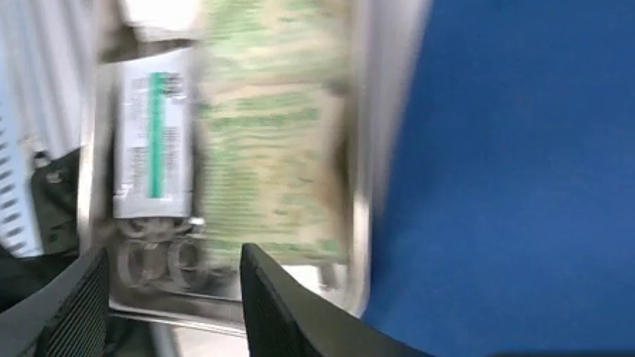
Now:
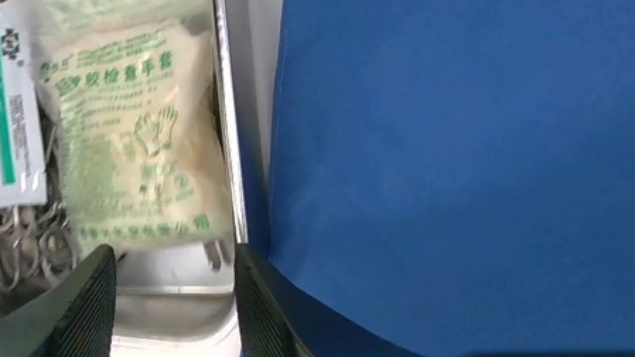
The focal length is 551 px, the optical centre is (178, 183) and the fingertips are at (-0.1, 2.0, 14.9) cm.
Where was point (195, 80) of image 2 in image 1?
[335, 131]
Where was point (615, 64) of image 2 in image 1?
out of view
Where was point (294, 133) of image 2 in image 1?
[411, 181]
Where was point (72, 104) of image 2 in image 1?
[225, 139]
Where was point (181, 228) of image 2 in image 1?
[308, 249]
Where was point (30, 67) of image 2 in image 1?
[189, 105]
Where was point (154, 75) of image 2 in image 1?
[300, 125]
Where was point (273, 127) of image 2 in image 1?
[392, 176]
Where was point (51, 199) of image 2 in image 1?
[190, 214]
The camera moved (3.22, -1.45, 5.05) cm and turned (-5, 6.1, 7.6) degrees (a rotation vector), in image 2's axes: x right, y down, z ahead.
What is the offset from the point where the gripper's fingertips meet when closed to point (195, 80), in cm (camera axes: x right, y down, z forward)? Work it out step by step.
In image 1: (335, 131)
Lens distortion: small
With the camera's turn undone = (335, 131) rotated by (5, -6.1, -7.6) degrees = (264, 67)
Disparity in x = 264 - 195 = 69 px
Pixels from centre = 264 - 178 = 86 px
Depth = (focal length * move right - pixels from centre * move ahead) / disparity = (551 * 3.22 - 86 * 5.05) / 69 = (1774.22 - 434.3) / 69 = 1339.92 / 69 = 19.4 cm
Right of the camera = (x - centre x) * depth / focal length = (195 - 178) * 19.4 / 551 = 0.6 cm
Down from the camera = (y - centre y) * depth / focal length = (80 - 183) * 19.4 / 551 = -3.6 cm
From the fingertips = (right, down, depth) - fingertips = (0.6, -3.6, 19.4) - (-0.1, 2.0, 14.9) = (0.7, -5.6, 4.5) cm
Between the fingers? no
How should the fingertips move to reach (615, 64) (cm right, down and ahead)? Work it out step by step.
In image 1: out of view, so can't triangulate
Estimated depth ~ 16.1 cm
Right of the camera ~ 13.0 cm
Down from the camera ~ -3.5 cm
From the fingertips = (right, down, depth) - fingertips = (13.0, -3.5, 16.1) - (-0.1, 2.0, 14.9) = (13.1, -5.5, 1.2) cm
Between the fingers? no
